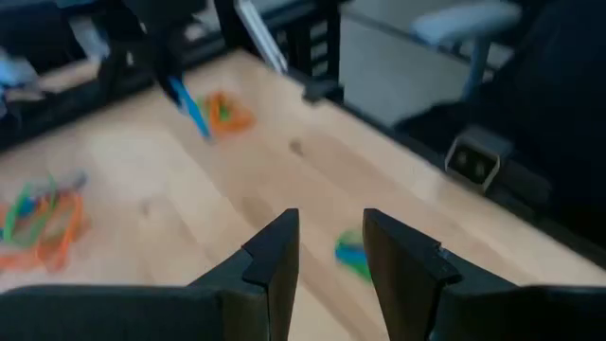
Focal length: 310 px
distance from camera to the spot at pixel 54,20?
19.5 centimeters
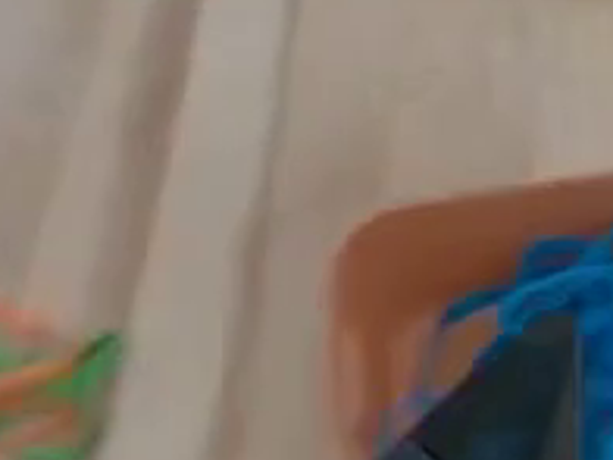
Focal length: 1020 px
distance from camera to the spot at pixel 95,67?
50.5 centimeters
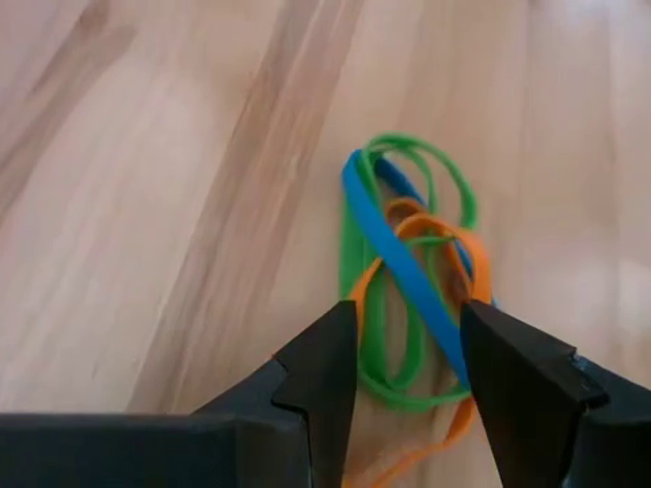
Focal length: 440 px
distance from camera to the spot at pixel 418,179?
13.7 centimeters
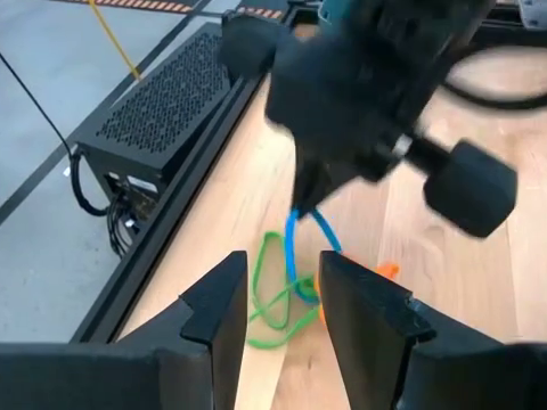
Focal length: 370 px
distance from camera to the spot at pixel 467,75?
43.1 centimeters
